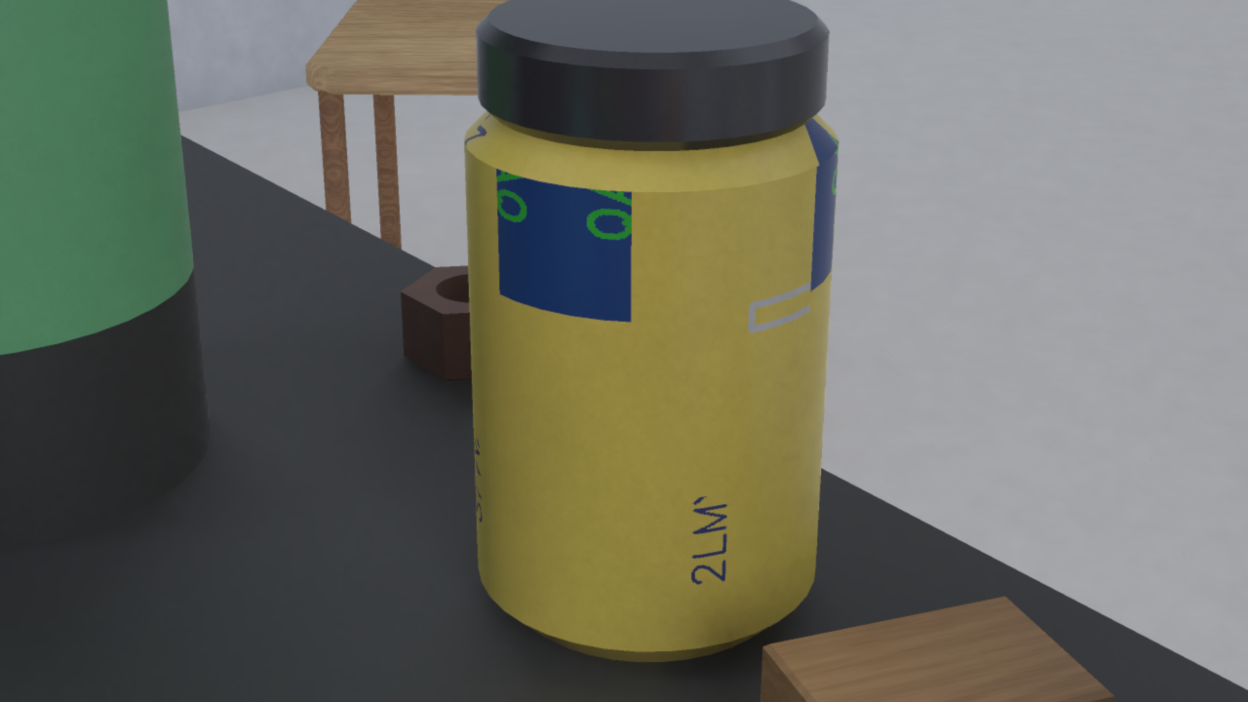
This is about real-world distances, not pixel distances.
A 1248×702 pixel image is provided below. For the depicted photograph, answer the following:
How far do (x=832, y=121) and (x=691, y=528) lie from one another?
3.191 metres

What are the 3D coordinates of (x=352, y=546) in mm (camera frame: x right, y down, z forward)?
(-53, 38, 329)

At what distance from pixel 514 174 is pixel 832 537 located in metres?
0.112

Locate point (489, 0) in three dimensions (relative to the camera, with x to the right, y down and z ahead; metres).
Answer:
(-0.174, -0.454, 2.203)

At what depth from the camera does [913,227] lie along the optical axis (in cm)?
279.7

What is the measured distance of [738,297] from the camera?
263mm

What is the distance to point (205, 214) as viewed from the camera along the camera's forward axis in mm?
515

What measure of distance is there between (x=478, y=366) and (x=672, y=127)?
59 millimetres

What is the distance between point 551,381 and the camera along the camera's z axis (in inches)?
10.64

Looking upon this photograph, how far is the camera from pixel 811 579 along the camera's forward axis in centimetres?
30.4

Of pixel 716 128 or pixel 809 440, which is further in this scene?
pixel 809 440

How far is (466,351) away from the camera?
400 mm

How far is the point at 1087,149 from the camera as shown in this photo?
3.224 m

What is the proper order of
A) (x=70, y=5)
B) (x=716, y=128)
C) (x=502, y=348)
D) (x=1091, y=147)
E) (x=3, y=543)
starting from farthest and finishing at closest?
(x=1091, y=147), (x=3, y=543), (x=70, y=5), (x=502, y=348), (x=716, y=128)

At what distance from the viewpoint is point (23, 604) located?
309 millimetres

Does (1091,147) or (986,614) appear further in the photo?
(1091,147)

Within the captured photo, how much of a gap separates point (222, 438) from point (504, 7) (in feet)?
0.454
